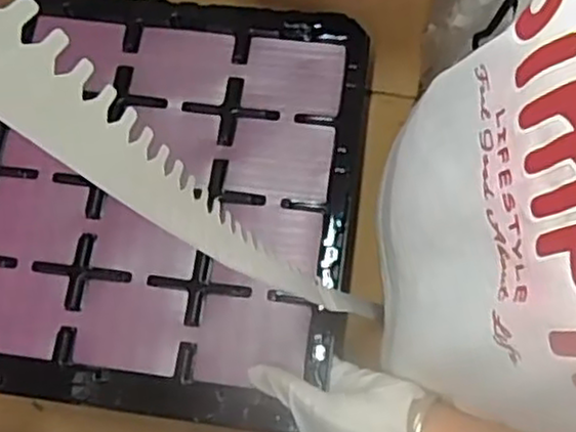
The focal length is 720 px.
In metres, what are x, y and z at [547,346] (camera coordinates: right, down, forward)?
(0.110, 0.055, 0.308)

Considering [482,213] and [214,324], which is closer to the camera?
[482,213]

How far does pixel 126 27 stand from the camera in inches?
26.52

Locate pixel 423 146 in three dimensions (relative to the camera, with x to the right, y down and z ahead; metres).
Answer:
(0.094, -0.048, 0.497)

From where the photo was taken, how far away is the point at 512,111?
33.1cm

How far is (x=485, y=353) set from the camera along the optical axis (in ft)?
1.241

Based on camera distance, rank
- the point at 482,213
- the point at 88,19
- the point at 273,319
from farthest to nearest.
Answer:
the point at 88,19 → the point at 273,319 → the point at 482,213

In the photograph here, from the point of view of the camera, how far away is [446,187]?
436 millimetres

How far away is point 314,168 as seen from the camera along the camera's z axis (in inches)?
24.95

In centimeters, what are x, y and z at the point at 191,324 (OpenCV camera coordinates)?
(-8.1, 9.0, 60.1)

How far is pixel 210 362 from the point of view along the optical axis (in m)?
0.589

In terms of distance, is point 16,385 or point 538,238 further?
point 16,385

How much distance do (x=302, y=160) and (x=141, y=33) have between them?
0.197m

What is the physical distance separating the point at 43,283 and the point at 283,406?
0.761 ft

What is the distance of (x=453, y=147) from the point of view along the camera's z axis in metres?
0.426

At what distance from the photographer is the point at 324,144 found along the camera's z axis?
2.099ft

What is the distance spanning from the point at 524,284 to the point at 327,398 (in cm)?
25.1

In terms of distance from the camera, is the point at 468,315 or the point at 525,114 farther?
the point at 468,315

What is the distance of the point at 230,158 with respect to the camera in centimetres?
63.7

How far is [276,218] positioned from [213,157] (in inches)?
3.13

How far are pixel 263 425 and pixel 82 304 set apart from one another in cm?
18.5

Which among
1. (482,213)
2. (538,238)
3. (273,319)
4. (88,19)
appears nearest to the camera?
(538,238)

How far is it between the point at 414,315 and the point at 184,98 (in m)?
0.291
